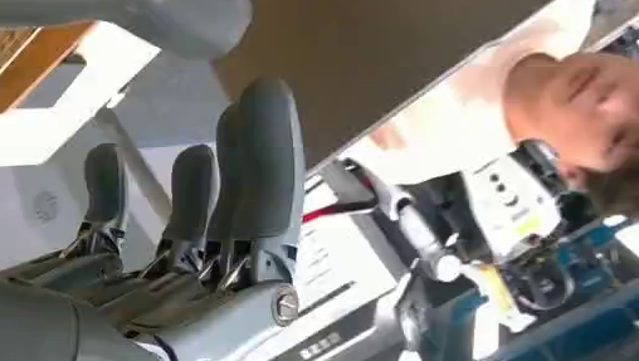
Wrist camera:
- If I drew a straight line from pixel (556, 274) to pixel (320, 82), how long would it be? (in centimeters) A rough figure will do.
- 195 centimeters
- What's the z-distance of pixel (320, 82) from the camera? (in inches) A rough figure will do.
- 12 inches
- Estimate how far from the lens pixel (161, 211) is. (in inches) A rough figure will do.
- 77 inches
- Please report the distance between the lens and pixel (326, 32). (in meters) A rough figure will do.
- 0.30 meters
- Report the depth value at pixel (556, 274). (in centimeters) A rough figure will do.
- 202 centimeters
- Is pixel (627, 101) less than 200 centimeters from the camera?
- Yes
